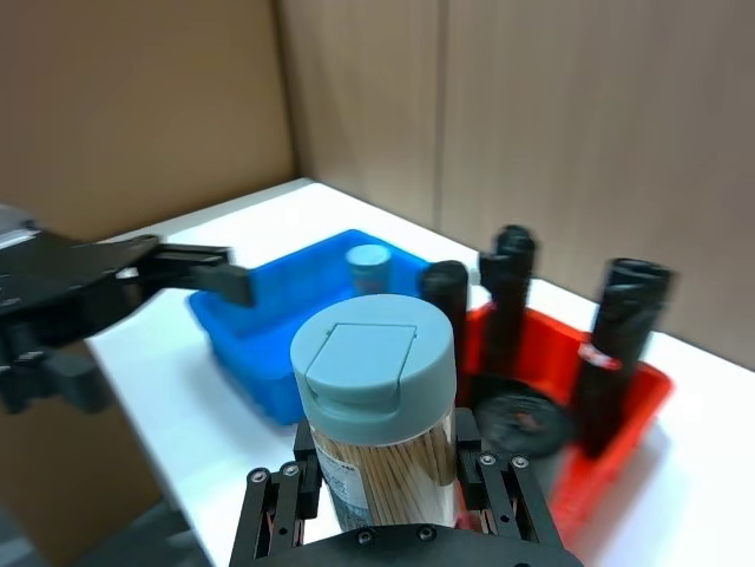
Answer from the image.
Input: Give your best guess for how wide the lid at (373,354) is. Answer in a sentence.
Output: The estimated width of the lid at (373,354) is 4.1 centimetres.
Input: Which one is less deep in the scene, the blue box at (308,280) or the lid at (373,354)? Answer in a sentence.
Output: Weighing the blue box at (308,280) against the lid at (373,354) for camera distance, the nearer is the lid.
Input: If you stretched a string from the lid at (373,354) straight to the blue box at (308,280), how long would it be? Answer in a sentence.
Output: From the lid at (373,354) to the blue box at (308,280) it is 47.1 centimetres.
